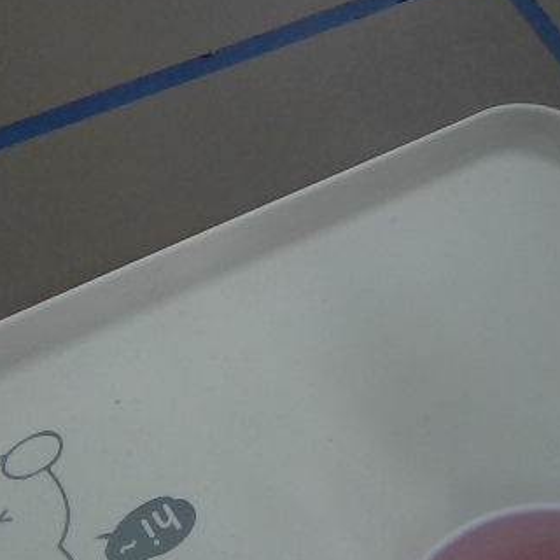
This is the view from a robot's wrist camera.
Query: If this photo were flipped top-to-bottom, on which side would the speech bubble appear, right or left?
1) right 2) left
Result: 2)
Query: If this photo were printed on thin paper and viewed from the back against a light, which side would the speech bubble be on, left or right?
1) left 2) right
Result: 2)
